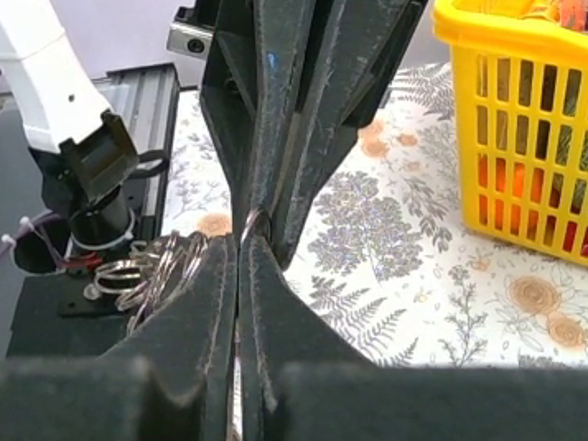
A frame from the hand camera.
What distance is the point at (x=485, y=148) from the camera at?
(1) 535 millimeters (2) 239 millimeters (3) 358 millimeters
(1) 535 millimeters
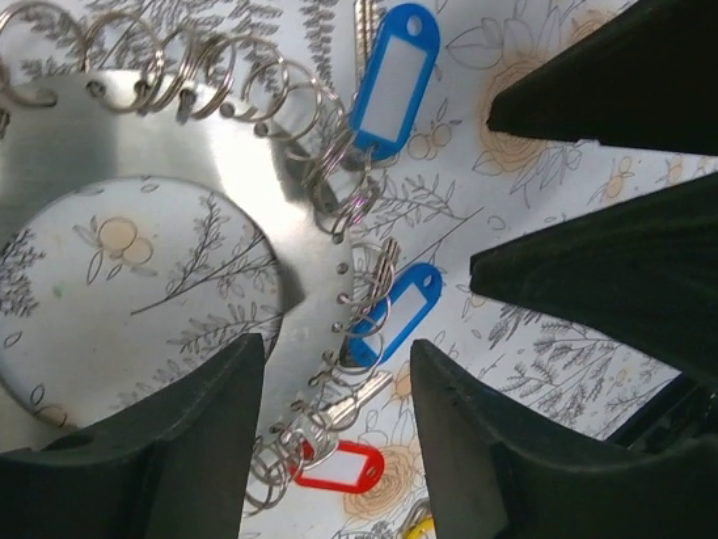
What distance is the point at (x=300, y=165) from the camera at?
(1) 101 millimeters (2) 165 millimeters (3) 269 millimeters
(2) 165 millimeters
